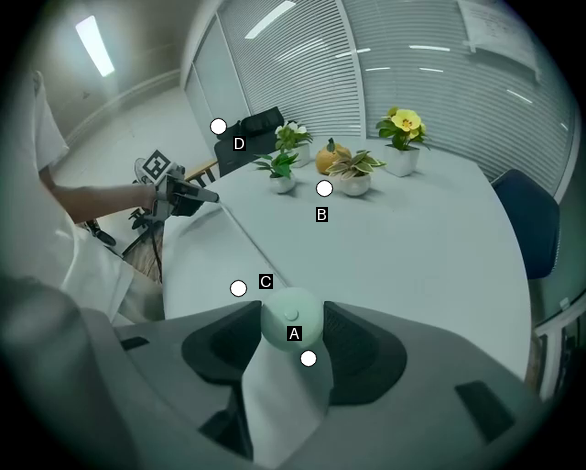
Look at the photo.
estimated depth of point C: 16.8 cm
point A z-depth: 9.9 cm
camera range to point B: 30.0 cm
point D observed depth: 165.4 cm
